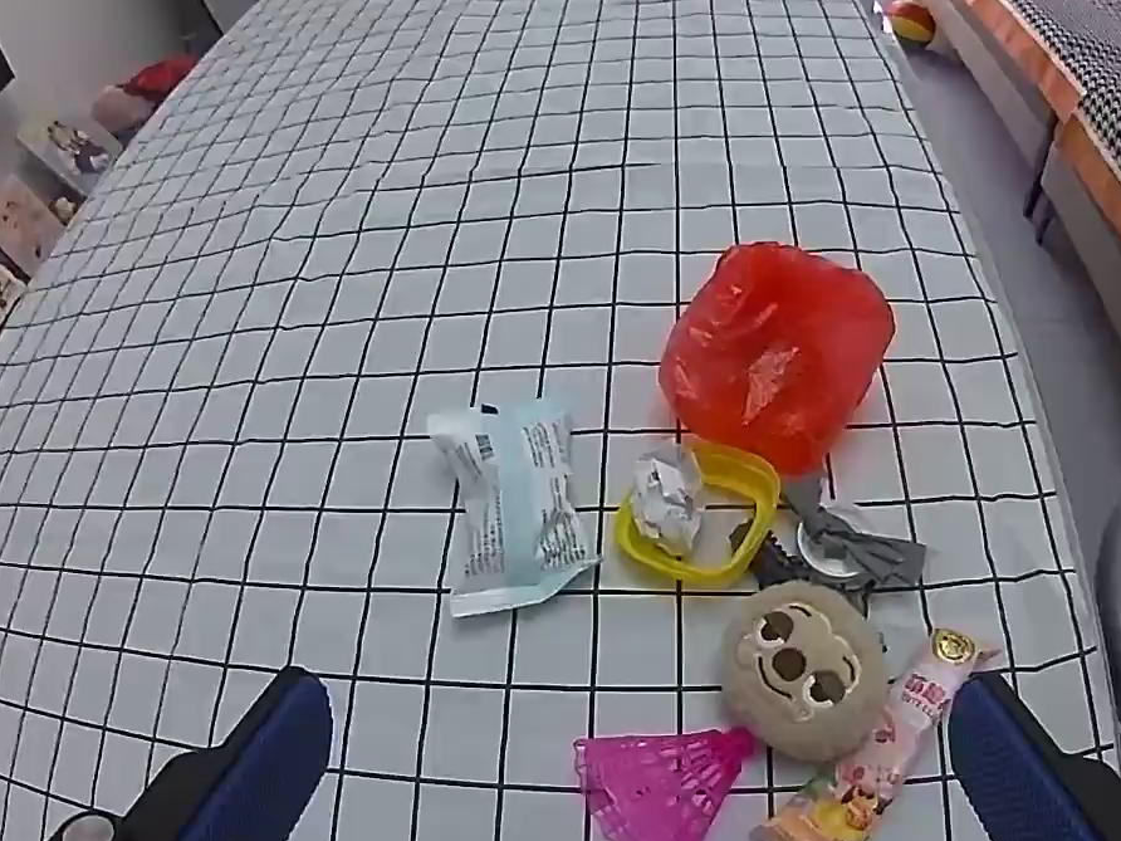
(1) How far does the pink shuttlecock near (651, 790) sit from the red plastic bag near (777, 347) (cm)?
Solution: 20.7 cm
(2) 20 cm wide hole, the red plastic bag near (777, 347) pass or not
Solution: Yes
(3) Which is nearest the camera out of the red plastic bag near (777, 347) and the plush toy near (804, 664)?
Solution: The plush toy
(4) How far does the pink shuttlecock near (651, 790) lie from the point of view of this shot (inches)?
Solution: 11.0 in
